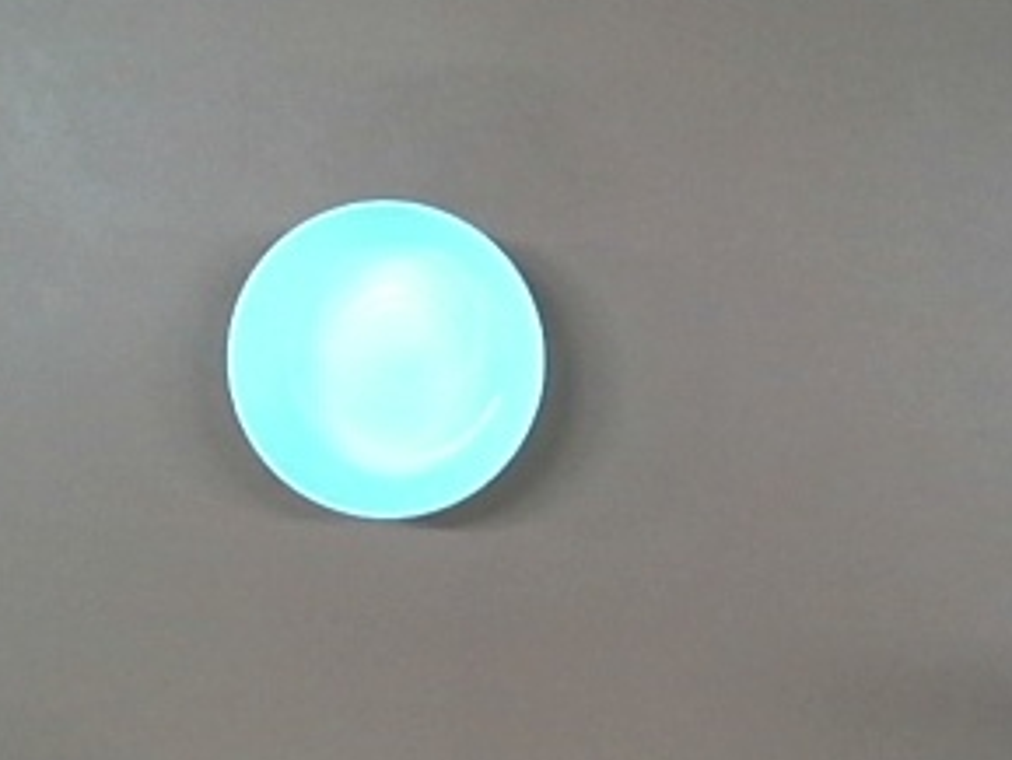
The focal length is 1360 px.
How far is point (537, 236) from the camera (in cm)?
54.7
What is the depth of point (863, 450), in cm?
54.9
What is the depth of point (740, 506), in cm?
55.2
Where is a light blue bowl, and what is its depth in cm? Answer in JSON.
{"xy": [383, 344], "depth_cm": 55.0}
